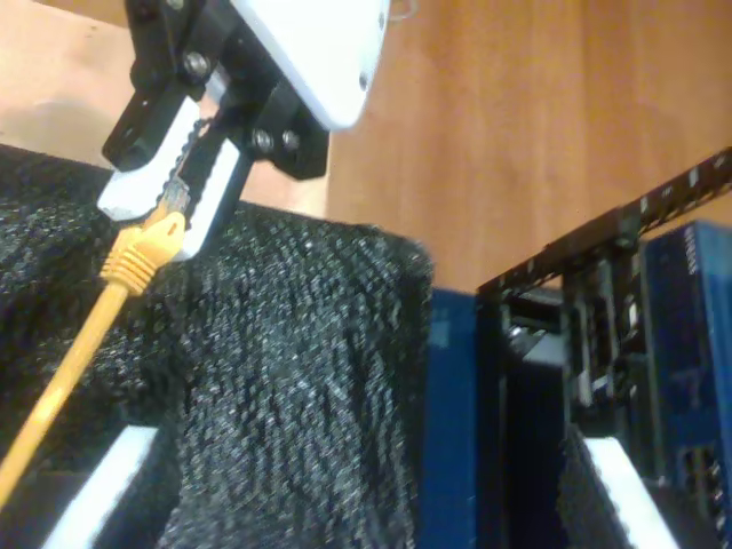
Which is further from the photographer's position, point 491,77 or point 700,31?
point 700,31

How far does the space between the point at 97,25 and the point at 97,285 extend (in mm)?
306

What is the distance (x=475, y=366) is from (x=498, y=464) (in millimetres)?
96

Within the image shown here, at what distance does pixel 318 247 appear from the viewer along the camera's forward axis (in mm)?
575

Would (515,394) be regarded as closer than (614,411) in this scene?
No

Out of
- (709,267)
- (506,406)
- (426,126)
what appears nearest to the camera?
(709,267)

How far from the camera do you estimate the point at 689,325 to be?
44.2 centimetres

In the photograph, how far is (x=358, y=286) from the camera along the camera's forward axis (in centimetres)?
58.0

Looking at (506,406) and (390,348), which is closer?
(390,348)

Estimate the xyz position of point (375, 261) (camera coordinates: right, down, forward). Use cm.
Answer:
(0.1, -0.9, 59.6)

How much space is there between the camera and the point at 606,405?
48.7 cm

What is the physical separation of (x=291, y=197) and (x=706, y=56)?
233.2cm

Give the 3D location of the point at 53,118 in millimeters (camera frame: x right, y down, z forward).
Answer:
(-282, -135, 616)

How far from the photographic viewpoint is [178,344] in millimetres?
504

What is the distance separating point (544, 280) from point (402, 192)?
118.0cm

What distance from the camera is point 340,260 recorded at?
0.580 m

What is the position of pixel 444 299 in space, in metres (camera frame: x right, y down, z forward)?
(0.069, 0.027, 0.686)

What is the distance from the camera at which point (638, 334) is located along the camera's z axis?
1.551ft

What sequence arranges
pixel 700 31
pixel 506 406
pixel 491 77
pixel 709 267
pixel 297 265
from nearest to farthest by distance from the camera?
pixel 709 267 < pixel 297 265 < pixel 506 406 < pixel 491 77 < pixel 700 31

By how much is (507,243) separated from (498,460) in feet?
4.235

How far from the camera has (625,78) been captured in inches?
90.06

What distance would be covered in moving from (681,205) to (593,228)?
2.58 inches

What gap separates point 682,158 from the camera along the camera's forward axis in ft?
7.475
